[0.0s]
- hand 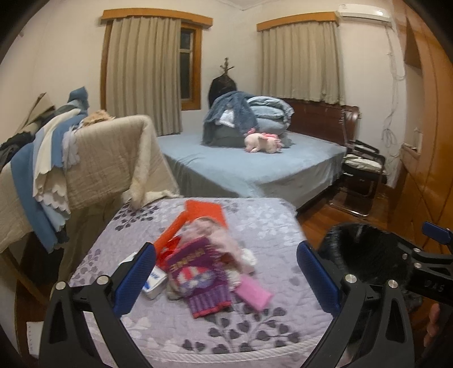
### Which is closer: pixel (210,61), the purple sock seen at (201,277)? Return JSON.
{"estimate": "purple sock seen at (201,277)"}

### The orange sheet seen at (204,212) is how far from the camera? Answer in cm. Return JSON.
{"estimate_cm": 35.6}

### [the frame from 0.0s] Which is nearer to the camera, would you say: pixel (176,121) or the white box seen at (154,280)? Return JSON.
{"estimate": "white box seen at (154,280)"}

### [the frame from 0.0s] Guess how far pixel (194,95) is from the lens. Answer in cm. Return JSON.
{"estimate_cm": 258.1}

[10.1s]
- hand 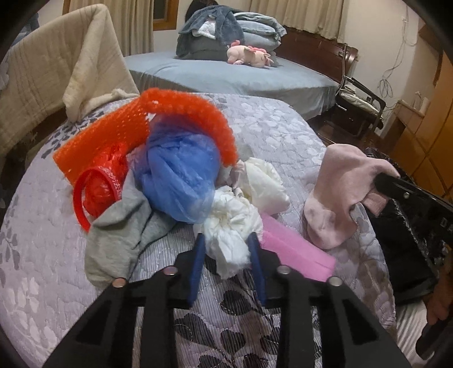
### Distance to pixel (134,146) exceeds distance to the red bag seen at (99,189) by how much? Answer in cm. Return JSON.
{"estimate_cm": 7.8}

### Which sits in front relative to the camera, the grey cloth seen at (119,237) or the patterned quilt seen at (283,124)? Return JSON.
{"estimate": "grey cloth"}

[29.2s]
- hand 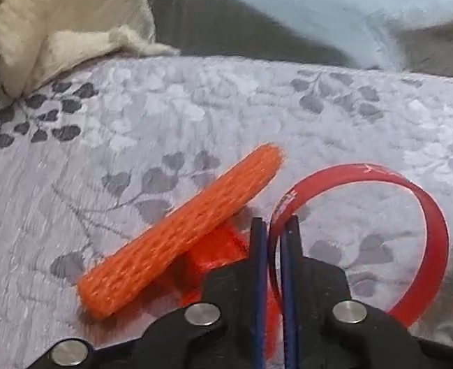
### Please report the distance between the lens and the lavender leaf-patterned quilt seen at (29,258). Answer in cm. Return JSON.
{"estimate_cm": 24.9}

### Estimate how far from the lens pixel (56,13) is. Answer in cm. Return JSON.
{"estimate_cm": 43.5}

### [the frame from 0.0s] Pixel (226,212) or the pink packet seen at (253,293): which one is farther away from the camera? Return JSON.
{"estimate": "pixel (226,212)"}

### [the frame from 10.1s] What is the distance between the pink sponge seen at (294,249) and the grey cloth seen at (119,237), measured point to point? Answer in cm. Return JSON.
{"estimate_cm": 13.3}

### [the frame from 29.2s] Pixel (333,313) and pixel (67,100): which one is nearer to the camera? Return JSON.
{"estimate": "pixel (333,313)"}

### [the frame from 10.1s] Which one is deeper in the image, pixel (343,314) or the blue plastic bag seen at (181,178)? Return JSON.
{"estimate": "blue plastic bag seen at (181,178)"}

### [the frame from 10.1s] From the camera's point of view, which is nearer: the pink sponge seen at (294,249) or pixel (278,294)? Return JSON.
{"estimate": "pixel (278,294)"}

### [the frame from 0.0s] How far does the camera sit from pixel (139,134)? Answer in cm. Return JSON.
{"estimate_cm": 52.8}

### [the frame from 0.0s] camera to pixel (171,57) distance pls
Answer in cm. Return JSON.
{"estimate_cm": 193.3}

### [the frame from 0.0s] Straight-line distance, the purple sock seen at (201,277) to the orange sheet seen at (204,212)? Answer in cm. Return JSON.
{"estimate_cm": 13.6}

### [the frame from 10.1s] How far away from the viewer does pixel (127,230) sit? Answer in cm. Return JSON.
{"estimate_cm": 11.5}

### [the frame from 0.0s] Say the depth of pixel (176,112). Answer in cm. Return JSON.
{"estimate_cm": 239.6}

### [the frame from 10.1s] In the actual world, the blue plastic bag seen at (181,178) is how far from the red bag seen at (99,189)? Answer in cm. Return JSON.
{"estimate_cm": 7.5}

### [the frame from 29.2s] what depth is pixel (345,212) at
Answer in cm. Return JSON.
{"estimate_cm": 28.9}

